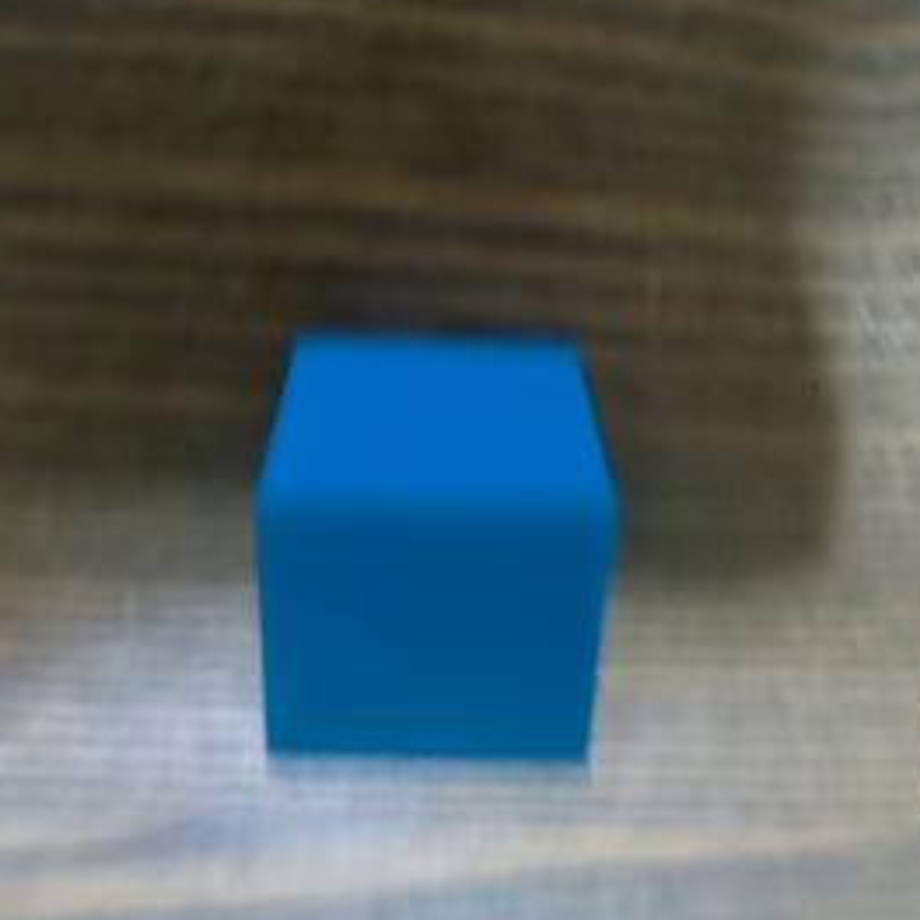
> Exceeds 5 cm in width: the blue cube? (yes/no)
No
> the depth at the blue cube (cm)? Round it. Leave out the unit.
8
